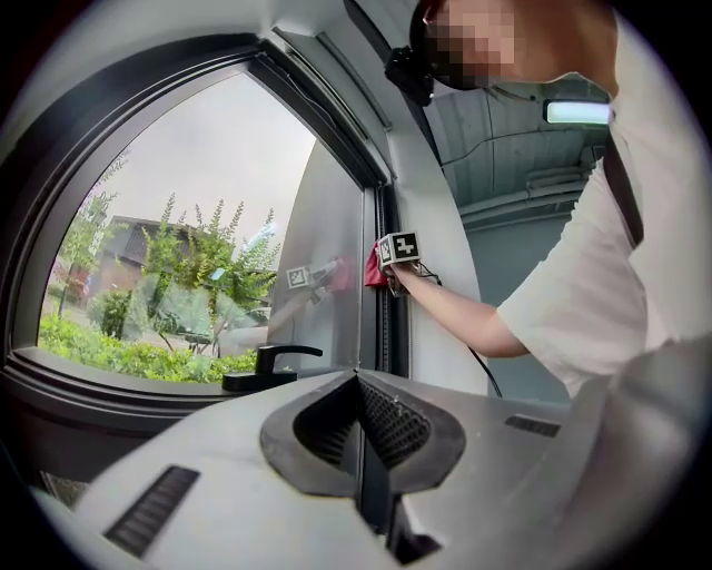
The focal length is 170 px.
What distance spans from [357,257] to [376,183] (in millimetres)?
372

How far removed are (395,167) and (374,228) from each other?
0.45m

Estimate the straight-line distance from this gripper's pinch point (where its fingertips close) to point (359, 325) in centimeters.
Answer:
42.2

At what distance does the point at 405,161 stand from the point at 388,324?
811 millimetres

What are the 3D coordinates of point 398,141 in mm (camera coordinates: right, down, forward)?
(266, -874, 804)

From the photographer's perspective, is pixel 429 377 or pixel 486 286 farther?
pixel 486 286

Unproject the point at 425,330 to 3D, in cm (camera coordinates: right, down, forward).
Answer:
(21.8, 13.5, 48.3)

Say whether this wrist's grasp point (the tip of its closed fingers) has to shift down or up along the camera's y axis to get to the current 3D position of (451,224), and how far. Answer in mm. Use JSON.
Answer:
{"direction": "up", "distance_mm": 271}

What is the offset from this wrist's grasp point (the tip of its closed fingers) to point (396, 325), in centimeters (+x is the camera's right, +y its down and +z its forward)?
(12.3, 6.9, 39.6)

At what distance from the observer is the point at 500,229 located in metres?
1.89

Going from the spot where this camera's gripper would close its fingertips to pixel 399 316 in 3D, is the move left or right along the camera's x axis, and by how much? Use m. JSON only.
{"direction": "right", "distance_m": 0.134}

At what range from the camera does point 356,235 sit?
2.123ft

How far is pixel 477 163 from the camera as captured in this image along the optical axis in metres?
1.24

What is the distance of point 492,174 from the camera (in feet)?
4.30

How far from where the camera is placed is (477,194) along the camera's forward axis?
162.1 centimetres

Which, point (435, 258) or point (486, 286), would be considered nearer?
point (435, 258)

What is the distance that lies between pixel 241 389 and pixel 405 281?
0.36 m

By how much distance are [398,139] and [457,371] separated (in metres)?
1.21

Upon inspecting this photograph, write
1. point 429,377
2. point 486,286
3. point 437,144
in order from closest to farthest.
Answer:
point 429,377 → point 437,144 → point 486,286

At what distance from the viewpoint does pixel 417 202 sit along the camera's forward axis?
622 mm

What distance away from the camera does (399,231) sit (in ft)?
2.00

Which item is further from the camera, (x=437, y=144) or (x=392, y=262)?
(x=437, y=144)

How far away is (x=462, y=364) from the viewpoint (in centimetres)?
39.4

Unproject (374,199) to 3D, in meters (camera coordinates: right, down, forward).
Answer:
(0.083, -0.368, 0.658)

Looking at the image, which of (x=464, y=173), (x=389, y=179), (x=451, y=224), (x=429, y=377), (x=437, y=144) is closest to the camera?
(x=429, y=377)

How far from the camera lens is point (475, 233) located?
2109 mm

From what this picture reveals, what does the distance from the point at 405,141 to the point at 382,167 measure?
375 millimetres
